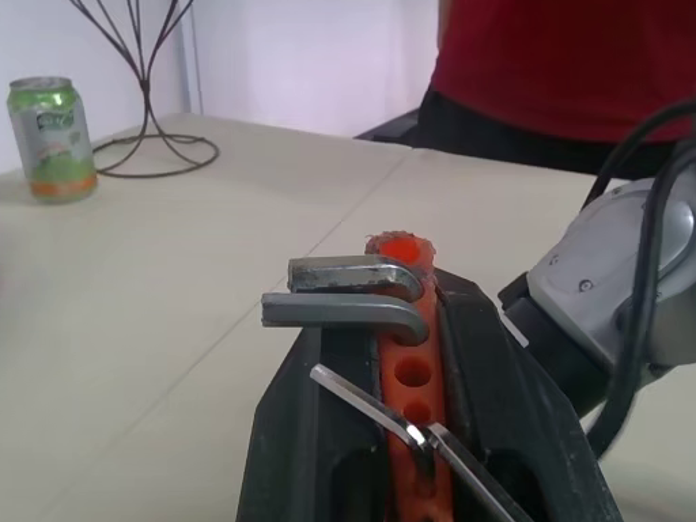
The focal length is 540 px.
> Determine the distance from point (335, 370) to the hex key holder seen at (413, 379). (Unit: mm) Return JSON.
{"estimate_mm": 13}
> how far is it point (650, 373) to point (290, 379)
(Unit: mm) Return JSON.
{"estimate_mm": 171}
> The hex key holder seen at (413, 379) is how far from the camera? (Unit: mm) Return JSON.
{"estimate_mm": 74}
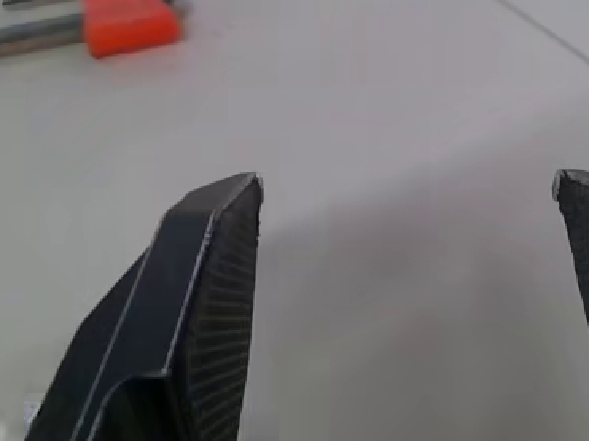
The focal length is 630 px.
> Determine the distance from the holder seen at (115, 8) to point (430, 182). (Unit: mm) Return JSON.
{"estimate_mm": 118}
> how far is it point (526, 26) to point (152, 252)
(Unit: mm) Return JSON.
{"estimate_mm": 186}
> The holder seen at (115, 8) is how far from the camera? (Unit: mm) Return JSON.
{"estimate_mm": 201}
